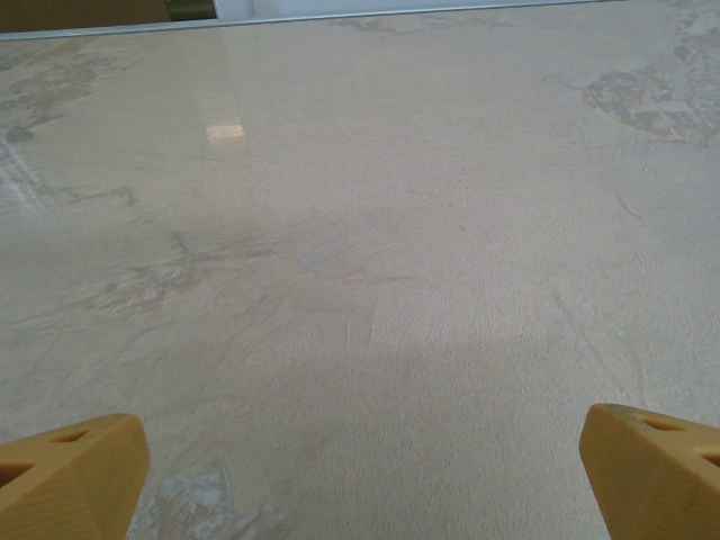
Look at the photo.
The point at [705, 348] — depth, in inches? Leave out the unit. 6.9
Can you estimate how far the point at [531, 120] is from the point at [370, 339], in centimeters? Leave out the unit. 18.4
